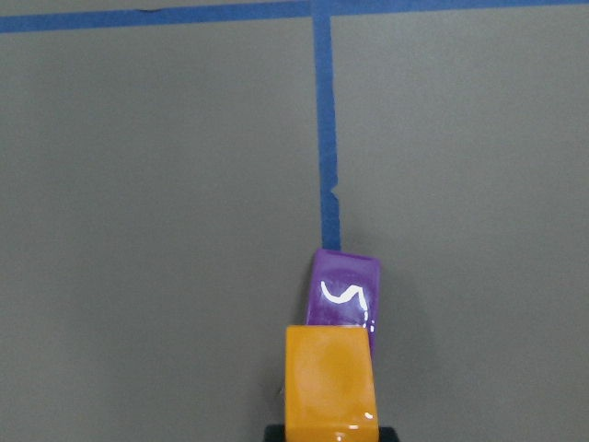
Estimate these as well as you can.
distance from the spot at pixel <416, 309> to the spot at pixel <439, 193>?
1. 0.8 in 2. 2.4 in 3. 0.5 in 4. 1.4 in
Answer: 2.
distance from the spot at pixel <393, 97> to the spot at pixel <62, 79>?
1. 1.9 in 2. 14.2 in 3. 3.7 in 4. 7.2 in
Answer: 4.
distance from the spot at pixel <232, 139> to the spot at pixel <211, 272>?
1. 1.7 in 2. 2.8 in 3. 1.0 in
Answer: 2.
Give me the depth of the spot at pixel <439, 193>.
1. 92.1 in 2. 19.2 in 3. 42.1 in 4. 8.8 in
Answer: 4.
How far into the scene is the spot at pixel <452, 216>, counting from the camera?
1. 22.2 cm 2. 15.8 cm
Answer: 1.
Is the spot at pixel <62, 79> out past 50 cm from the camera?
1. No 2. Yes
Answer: 1.
